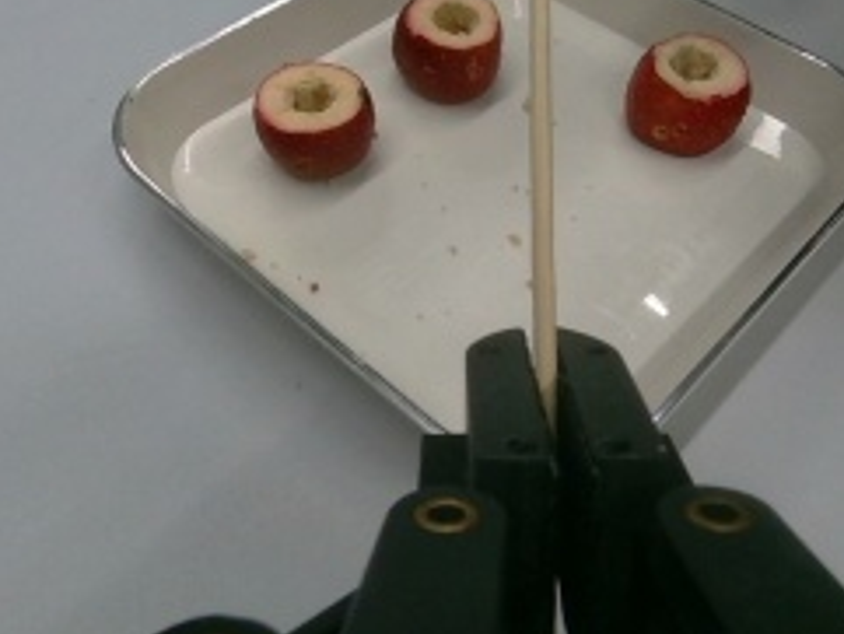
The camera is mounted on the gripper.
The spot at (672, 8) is 1.5cm above the table.
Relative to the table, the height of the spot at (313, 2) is 1.6cm.
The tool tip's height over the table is 4.3cm.
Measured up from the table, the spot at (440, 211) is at 0.0cm.
